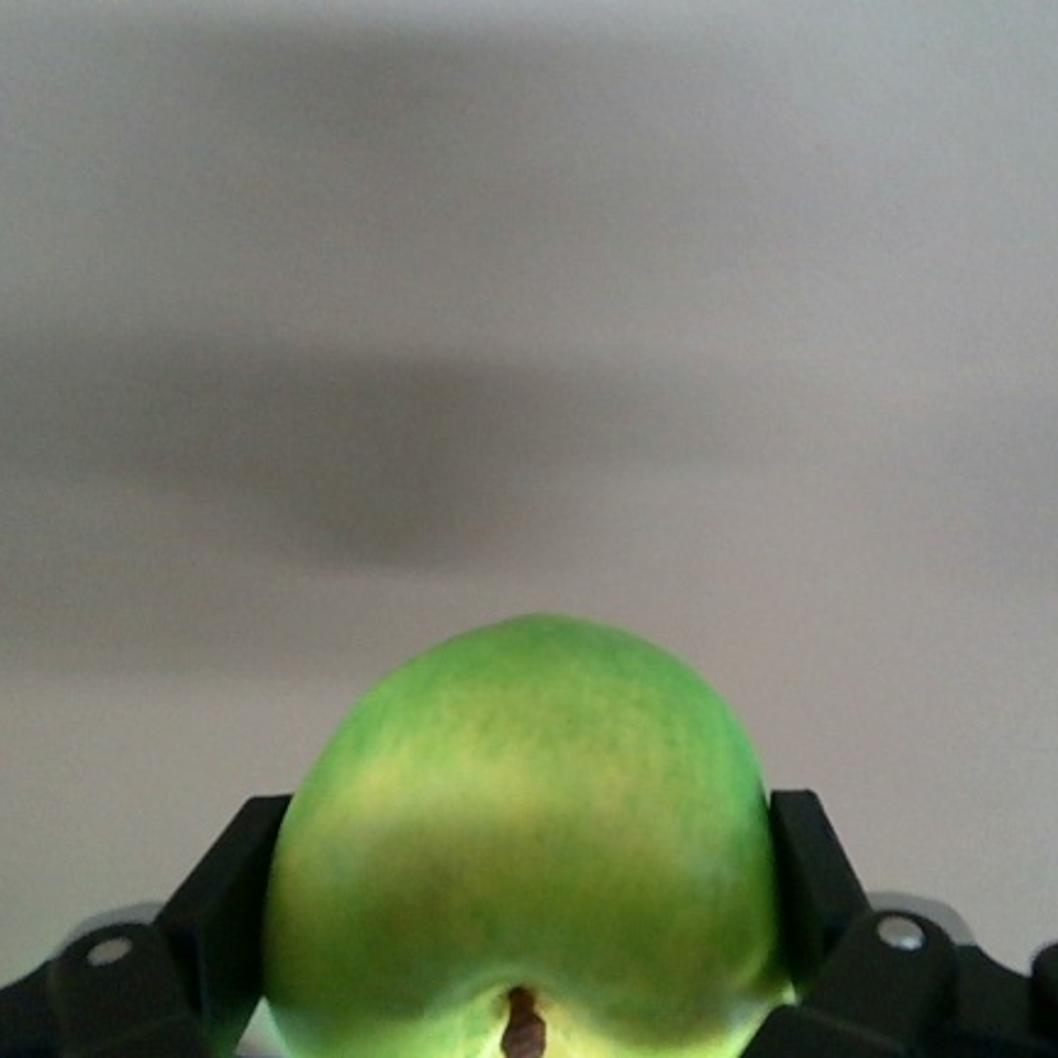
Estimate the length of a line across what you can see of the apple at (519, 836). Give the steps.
Physical span ≈ 7.2 cm
Edges: (279, 836), (769, 836)
Apparent span = 769 - 279 = 490 px
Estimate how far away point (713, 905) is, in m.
0.126
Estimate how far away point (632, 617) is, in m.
0.383
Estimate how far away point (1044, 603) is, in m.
0.387
